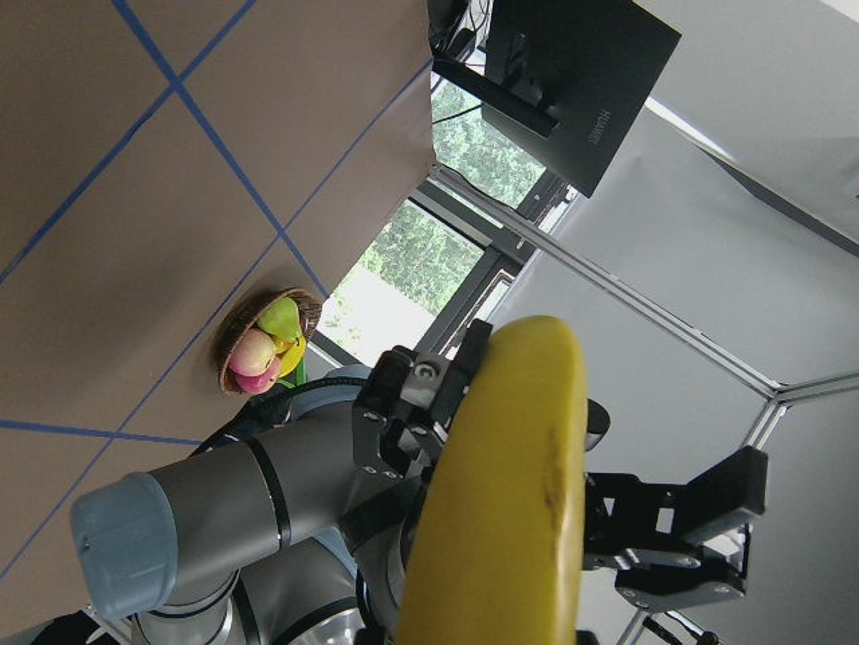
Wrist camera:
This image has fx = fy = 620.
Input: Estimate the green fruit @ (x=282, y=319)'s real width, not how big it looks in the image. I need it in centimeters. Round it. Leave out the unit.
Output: 7
